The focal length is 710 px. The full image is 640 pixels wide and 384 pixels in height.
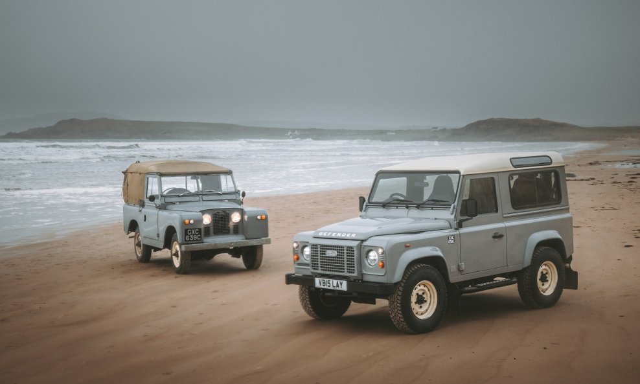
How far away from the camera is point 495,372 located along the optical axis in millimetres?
6477

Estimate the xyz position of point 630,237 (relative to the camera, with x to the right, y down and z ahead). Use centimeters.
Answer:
(634, 93, 1443)

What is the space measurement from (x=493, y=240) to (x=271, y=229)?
397 inches

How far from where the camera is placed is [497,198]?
893 cm

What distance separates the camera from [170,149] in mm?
76938

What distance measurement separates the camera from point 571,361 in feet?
22.3

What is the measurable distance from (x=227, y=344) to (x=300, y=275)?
1.16 m

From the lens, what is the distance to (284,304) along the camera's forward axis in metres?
9.95

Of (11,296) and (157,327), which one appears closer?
(157,327)

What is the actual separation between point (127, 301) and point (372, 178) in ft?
85.9

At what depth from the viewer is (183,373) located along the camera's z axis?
679 centimetres

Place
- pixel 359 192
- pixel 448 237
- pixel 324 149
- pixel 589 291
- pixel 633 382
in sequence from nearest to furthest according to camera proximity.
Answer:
pixel 633 382, pixel 448 237, pixel 589 291, pixel 359 192, pixel 324 149

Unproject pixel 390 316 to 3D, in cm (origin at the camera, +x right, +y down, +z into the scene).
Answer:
(78, 136, 773)

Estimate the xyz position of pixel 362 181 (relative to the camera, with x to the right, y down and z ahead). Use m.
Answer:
(2.02, -0.49, 33.66)

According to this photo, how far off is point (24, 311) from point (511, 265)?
667 cm

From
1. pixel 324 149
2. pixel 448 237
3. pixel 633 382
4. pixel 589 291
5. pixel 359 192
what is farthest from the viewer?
pixel 324 149

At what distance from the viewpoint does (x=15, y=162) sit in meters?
49.9

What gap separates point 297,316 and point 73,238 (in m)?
9.96

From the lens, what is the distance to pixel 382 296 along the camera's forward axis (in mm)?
7609

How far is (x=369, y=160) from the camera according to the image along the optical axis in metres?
55.0

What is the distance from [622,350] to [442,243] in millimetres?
2158

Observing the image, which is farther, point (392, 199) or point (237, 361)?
point (392, 199)

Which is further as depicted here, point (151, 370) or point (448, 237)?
point (448, 237)
